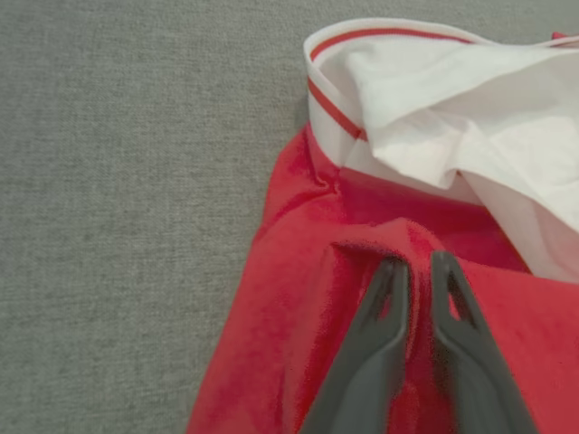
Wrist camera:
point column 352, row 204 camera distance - 14.1 cm
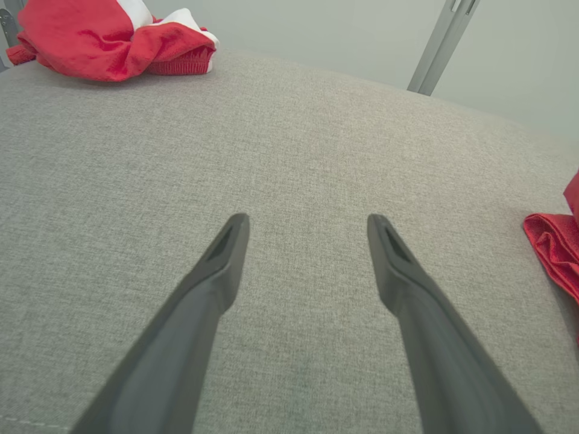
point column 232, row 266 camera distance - 8.6 cm
